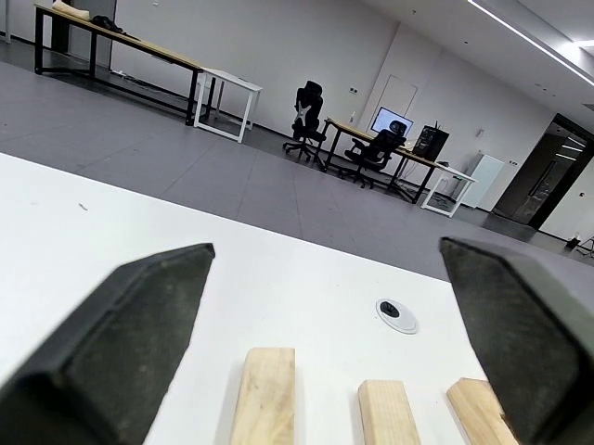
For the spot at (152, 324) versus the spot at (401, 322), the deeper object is the spot at (401, 322).
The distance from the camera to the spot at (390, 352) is 321 millimetres.
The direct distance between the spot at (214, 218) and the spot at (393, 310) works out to 297 millimetres.
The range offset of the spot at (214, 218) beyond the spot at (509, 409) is 363 millimetres.
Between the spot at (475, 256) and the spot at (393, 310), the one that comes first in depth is the spot at (475, 256).
